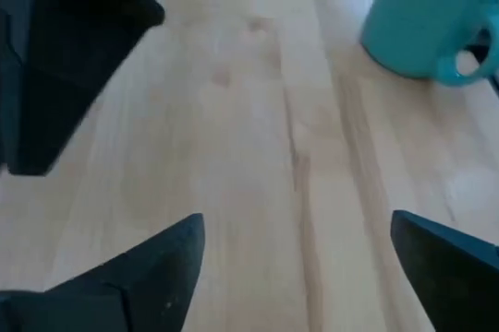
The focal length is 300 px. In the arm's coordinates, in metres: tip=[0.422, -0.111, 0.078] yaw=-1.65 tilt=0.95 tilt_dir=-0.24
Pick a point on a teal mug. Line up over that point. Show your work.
Teal mug: at (429, 37)
Spot straight below the gripper: (258, 273)
Error right in the picture ≈ 0.136 m
Error up in the picture ≈ 0.190 m
Picture right, in the arm's axes = (cos(yaw), sin(yaw)) = (cos(-1.65), sin(-1.65)) = (-0.079, -0.997)
Picture up, in the arm's axes = (-sin(yaw), cos(yaw)) = (0.997, -0.079)
Move = error right × picture right + error up × picture up = 0.136 × (-0.079, -0.997) + 0.190 × (0.997, -0.079) = (0.179, -0.151) m
Goal = tip + move = (0.422, -0.111) + (0.179, -0.151) = (0.601, -0.262) m
Distance to move = √(0.179² + (-0.151)²) = 0.234 m
Lined up to begin with (within 0.02 m)? 0.234 ≥ 0.02, so no
